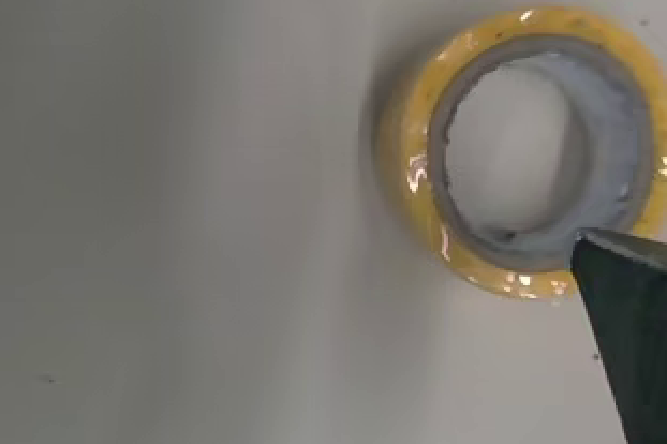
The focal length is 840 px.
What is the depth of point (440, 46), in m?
0.13
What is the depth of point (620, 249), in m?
0.09
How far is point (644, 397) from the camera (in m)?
0.08
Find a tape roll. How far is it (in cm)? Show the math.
Pixel: (614, 84)
Edge pixels: (417, 233), (656, 62)
Size in pixels = sqrt((656 - 417)^2 + (233 - 62)^2) = 294 px
True size: about 4.4 cm
Depth = focal length * true size / size in pixels = 840 * 4.4 / 294 = 12.6 cm
